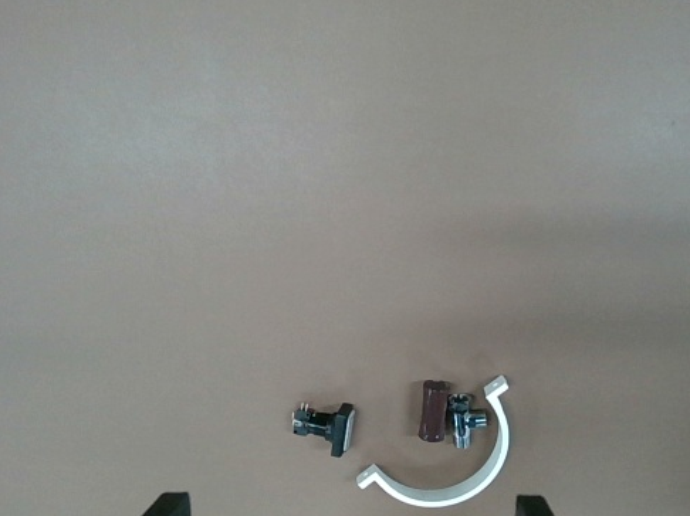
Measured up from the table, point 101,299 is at 0 inches.
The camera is 22 inches above the table.
